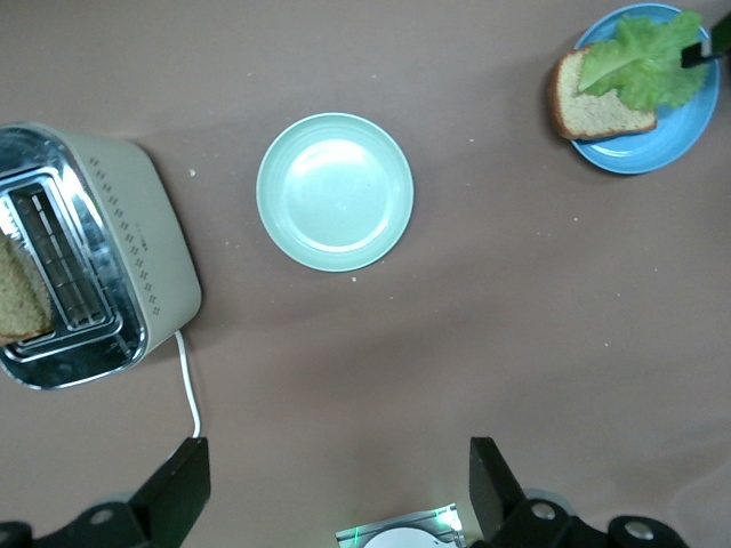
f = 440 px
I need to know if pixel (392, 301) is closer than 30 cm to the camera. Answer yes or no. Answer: No
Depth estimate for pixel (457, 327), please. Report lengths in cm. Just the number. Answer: 63.1
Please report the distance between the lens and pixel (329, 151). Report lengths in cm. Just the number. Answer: 56.5
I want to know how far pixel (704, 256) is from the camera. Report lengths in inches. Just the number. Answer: 24.4
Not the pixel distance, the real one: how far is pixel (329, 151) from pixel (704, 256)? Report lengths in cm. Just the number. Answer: 54.2
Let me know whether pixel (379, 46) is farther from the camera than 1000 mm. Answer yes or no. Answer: No
